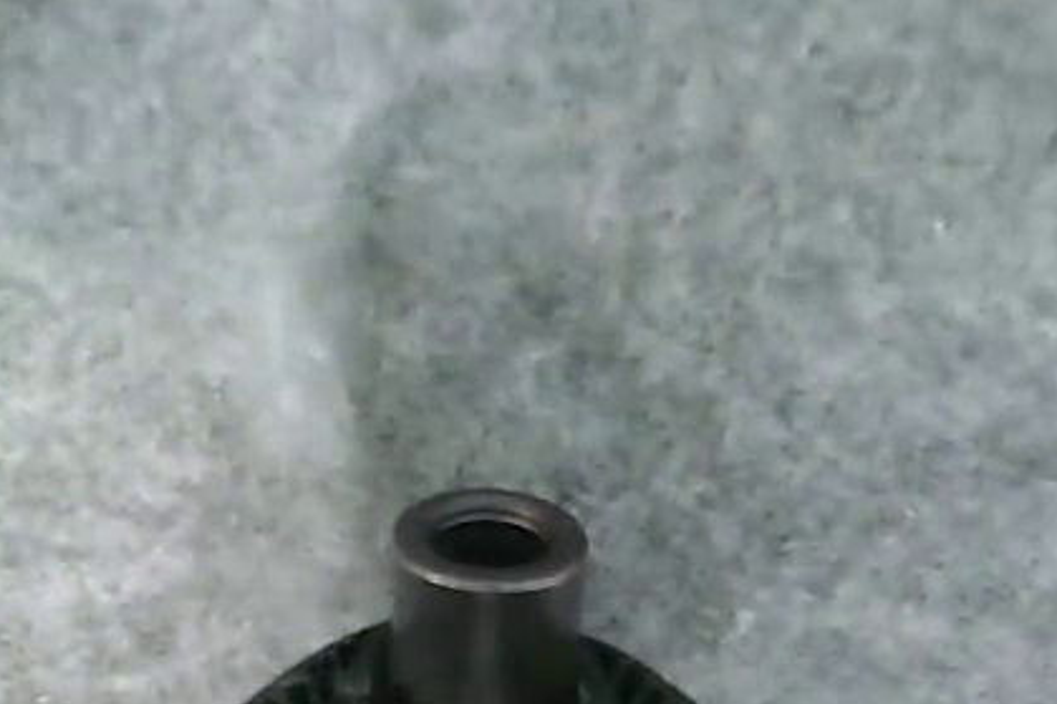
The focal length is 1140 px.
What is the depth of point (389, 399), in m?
0.124
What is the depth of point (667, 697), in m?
0.114
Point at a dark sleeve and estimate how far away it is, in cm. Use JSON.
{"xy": [488, 634], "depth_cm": 10.6}
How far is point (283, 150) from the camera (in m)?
0.118
